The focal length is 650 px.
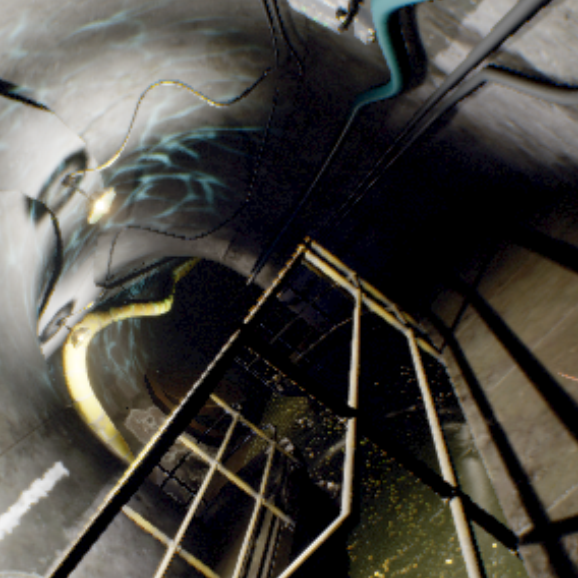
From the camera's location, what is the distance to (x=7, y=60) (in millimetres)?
4907

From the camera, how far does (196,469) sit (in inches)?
573

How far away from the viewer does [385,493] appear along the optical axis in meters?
6.65

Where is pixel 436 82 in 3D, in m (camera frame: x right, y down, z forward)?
(0.94, -1.32, 4.83)

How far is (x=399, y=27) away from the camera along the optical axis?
151 inches

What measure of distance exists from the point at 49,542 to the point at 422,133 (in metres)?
4.57

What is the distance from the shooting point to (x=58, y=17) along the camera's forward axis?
4.81 metres

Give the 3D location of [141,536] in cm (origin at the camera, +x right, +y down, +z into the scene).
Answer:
(-146, 244, 596)

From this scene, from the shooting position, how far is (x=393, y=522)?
5957 mm

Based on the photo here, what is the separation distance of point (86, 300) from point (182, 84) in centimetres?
574

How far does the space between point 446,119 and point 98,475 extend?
457 centimetres

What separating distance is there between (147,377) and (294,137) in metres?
9.66

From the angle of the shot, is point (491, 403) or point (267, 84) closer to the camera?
point (491, 403)

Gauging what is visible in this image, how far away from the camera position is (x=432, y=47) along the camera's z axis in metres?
4.06

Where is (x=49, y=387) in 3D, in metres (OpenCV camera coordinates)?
(-2.69, 1.12, 6.89)

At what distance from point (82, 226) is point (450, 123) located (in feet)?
16.6

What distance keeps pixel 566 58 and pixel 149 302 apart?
12782mm

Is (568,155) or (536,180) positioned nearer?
(568,155)

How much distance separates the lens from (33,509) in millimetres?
5193

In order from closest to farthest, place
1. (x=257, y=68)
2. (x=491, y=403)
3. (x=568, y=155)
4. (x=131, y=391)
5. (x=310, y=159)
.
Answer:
(x=491, y=403) < (x=568, y=155) < (x=257, y=68) < (x=310, y=159) < (x=131, y=391)

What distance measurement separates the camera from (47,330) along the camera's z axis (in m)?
10.4

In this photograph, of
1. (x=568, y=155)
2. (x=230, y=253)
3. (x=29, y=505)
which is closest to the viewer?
(x=568, y=155)
